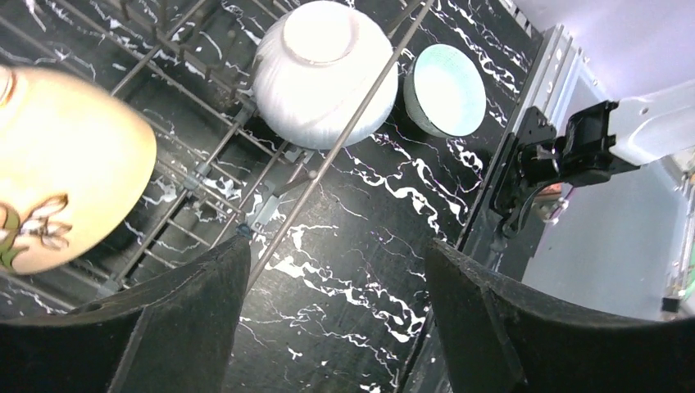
1. How far must the end effector move forward until its tips are level with the white bowl seen at <442, 85>? Say it as you would aloud.
thirty-one centimetres
2. Along the gripper's pointing direction, how far is the fingertip plane from the tan bowl seen at <78, 143>? Say it as you would aloud.
five centimetres
3. Tell me which way, left or right, the TCP should go for the tan bowl seen at <78, 143>.
left
4. Which way to the white bowl seen at <442, 85> from the tool tip, left or right?
right
